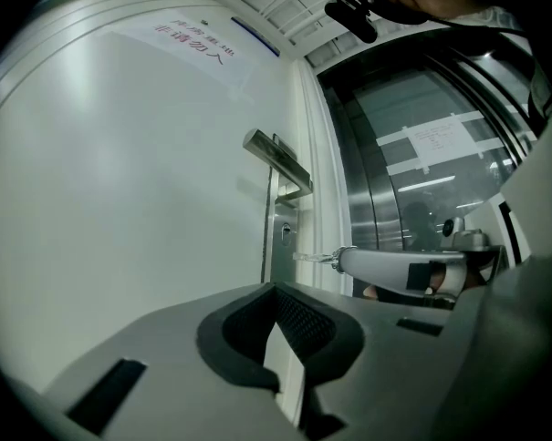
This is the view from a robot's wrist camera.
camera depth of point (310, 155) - 0.30 m.
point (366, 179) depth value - 0.48 m.
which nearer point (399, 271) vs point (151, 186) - Point (399, 271).
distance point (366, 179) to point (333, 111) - 0.51 m.
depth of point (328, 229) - 0.28 m.
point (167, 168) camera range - 0.12 m.
